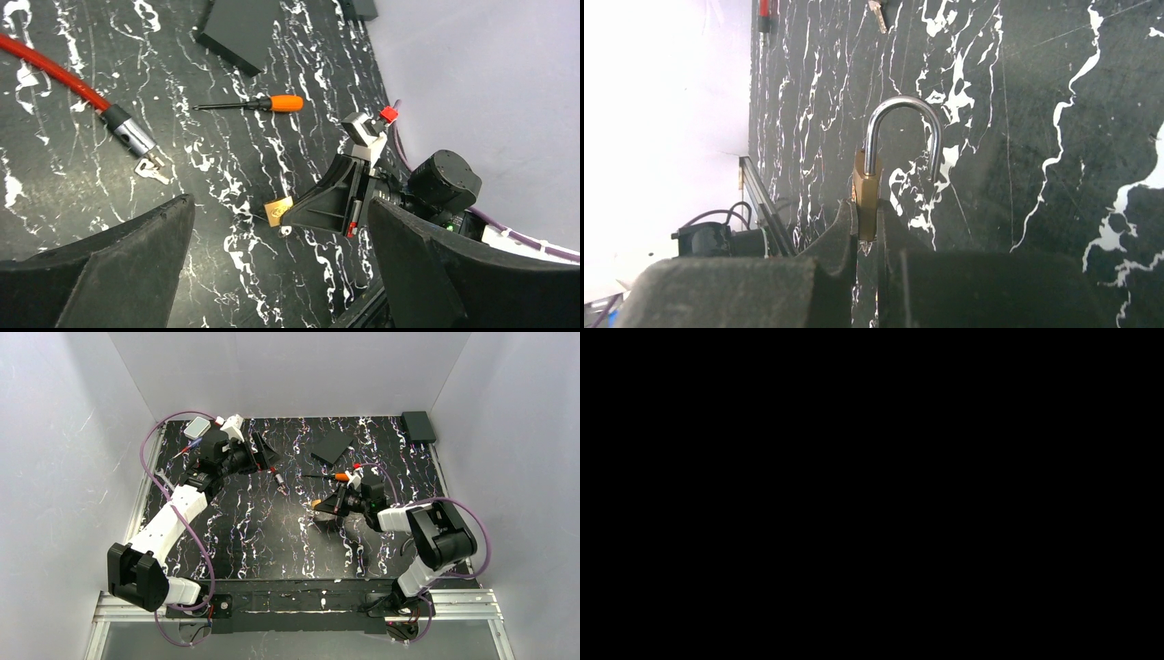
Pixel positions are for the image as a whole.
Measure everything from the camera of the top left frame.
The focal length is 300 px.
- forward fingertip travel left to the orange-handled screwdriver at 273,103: 28.8 cm
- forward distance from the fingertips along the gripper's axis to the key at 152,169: 13.6 cm
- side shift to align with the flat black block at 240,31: left by 6.3 cm
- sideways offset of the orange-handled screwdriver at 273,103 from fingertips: left by 1.6 cm
